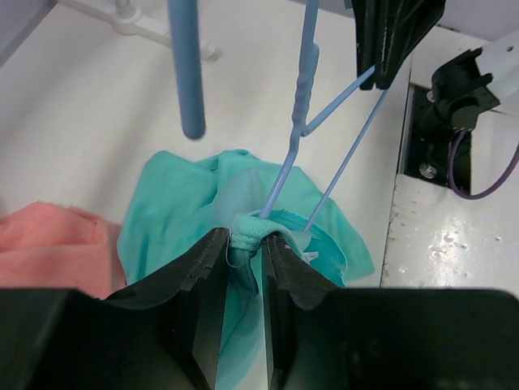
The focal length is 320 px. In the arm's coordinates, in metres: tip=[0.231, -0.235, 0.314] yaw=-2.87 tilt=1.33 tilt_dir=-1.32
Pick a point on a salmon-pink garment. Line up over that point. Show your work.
Salmon-pink garment: pixel (54, 245)
Going straight down, the gripper lands at: (244, 236)
Offset right in the picture: about -0.233 m
Offset up in the picture: about 0.072 m (measured parallel to the ground, though from here the point appears below the landing spot)
Picture right, in the arm's axes = (cos(yaw), sin(yaw)) = (cos(-2.87), sin(-2.87)) = (-0.963, -0.268)
Picture up, in the arm's axes = (-sin(yaw), cos(yaw)) = (0.268, -0.963)
Move = offset right * picture right + offset up * picture up = -0.233 * (-0.963, -0.268) + 0.072 * (0.268, -0.963) = (0.244, -0.007) m
Goal = tip + move = (0.231, -0.235) + (0.244, -0.007) = (0.475, -0.242) m
Distance to move = sqrt(0.244^2 + (-0.007)^2) = 0.244 m
Lined up already (within 0.02 m)? 0.244 >= 0.02, so no
